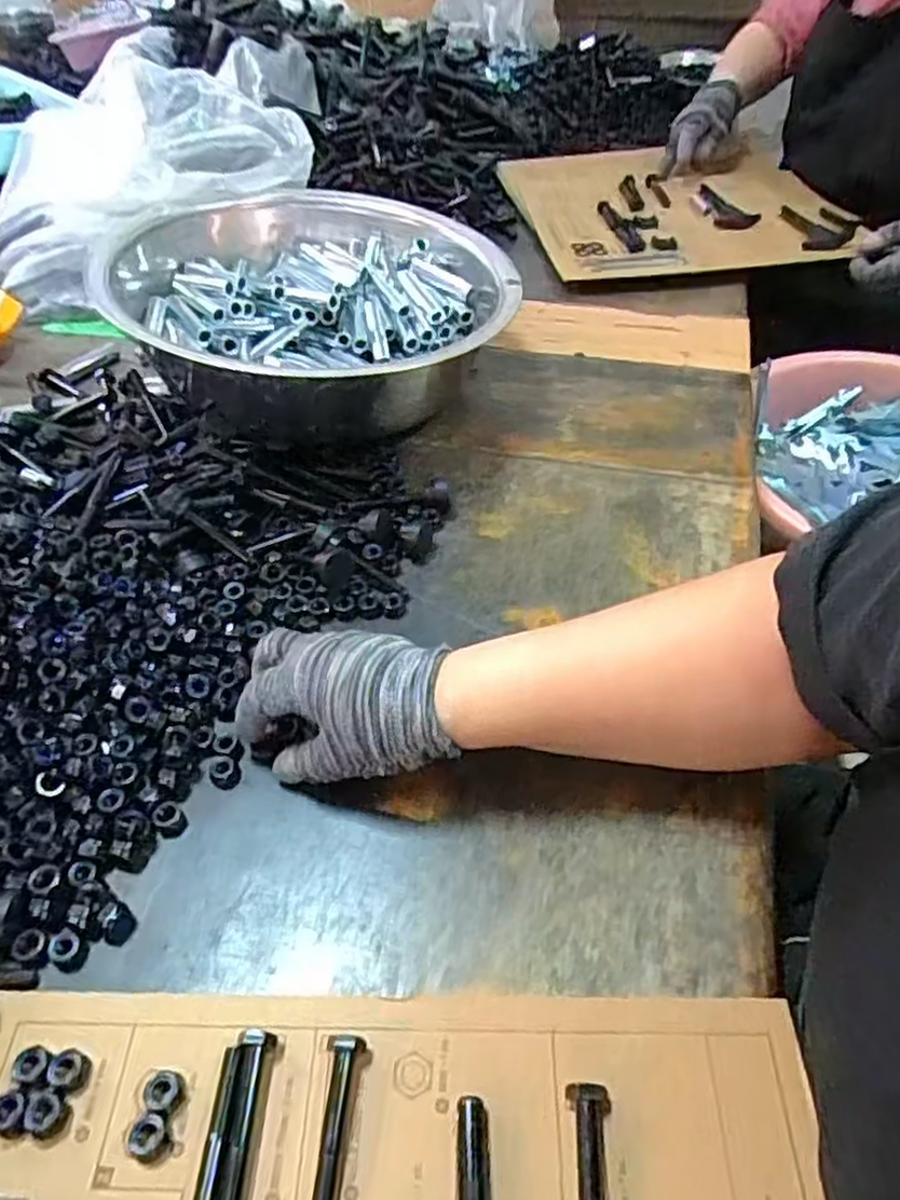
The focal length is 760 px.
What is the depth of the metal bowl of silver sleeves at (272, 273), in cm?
68.4
